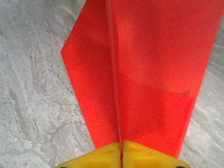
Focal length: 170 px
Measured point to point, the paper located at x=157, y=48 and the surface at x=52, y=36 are 3.4 in apart.
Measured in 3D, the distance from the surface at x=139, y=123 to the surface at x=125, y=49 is 2.0 in.
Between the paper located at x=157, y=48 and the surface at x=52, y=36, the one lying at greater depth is the surface at x=52, y=36.
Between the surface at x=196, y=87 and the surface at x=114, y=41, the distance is 2.4 in.
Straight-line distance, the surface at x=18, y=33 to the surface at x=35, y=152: 4.1 in.
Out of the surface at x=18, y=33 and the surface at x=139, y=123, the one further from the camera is the surface at x=18, y=33.
